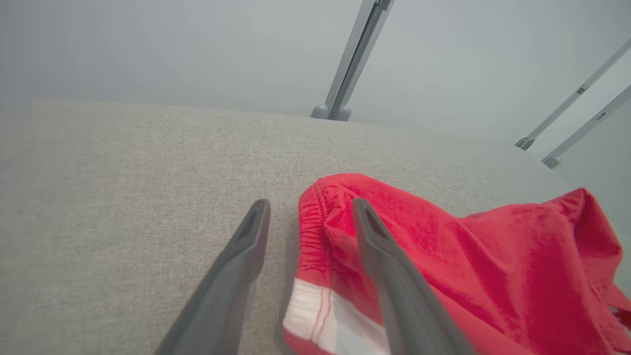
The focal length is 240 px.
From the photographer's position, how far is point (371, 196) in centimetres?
15.7

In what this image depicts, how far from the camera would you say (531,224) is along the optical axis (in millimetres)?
182

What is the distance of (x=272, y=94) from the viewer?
1.834 ft

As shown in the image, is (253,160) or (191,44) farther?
(191,44)

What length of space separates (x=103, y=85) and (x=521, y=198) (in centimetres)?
71.4

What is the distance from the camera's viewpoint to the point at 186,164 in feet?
0.63

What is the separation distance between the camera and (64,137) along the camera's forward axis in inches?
7.05

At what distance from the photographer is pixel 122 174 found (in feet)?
0.56

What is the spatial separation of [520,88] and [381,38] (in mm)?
604

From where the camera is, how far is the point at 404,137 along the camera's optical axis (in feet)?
1.19

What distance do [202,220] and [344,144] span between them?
184 millimetres

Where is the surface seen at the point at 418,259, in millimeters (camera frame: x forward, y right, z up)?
(138, 58, -40)

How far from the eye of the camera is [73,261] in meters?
0.12

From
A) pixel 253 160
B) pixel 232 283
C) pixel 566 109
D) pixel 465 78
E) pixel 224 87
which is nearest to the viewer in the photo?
pixel 232 283

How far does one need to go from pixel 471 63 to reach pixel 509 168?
1.416ft

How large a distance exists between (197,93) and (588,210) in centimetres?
60.6

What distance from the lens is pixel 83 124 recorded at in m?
0.20

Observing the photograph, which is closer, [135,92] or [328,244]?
[328,244]

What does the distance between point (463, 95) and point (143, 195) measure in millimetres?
883

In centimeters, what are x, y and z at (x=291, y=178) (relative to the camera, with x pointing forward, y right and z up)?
(21.6, -2.3, 1.0)

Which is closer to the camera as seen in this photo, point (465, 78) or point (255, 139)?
point (255, 139)

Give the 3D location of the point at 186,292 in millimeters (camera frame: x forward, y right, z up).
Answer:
(129, -71, -56)

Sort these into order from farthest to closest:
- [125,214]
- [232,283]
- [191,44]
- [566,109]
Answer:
[566,109]
[191,44]
[125,214]
[232,283]
